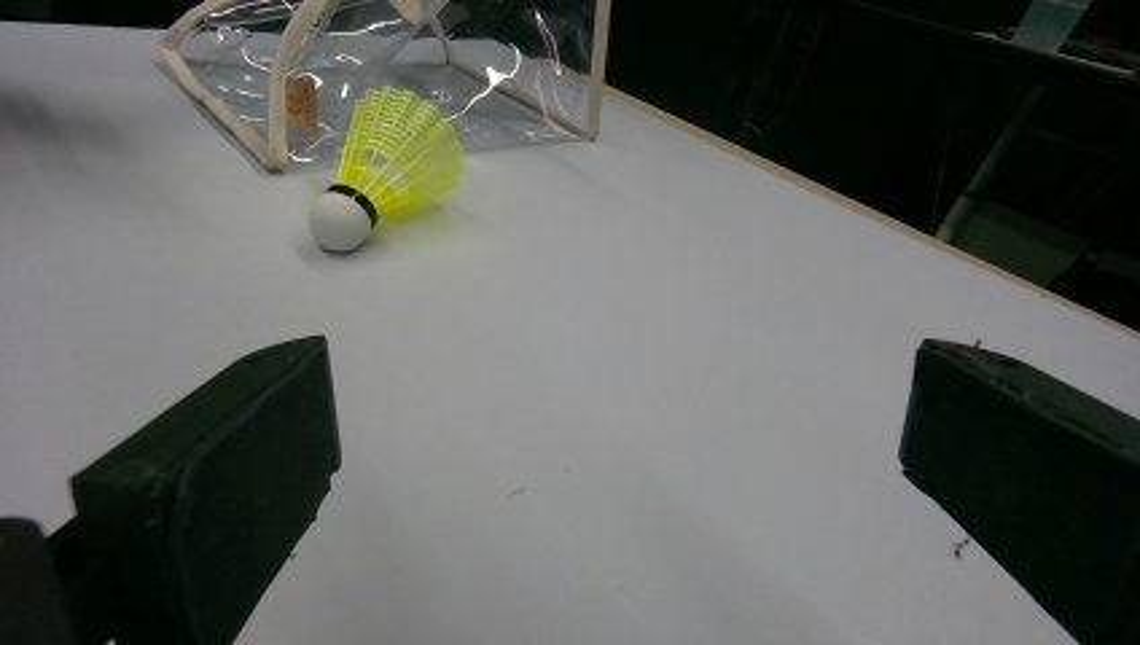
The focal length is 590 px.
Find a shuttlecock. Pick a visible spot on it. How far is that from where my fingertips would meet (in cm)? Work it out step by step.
Where the fingertips would meet: at (615, 355), depth ≈ 11.2 cm
Shuttlecock: at (383, 167), depth ≈ 27.4 cm
Ahead = object depth - fingertip depth = 27.4 - 11.2 = 16.2 cm
Right of the fingertips ≈ -9.6 cm
Down from the fingertips ≈ -7.9 cm
Straight-line distance = √(ahead² + right² + down²) = √(16.2² + (-9.6)² + (-7.9)²) = 20.4 cm
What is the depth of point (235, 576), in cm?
6.1
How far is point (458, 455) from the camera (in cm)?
19.0
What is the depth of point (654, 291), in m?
0.30
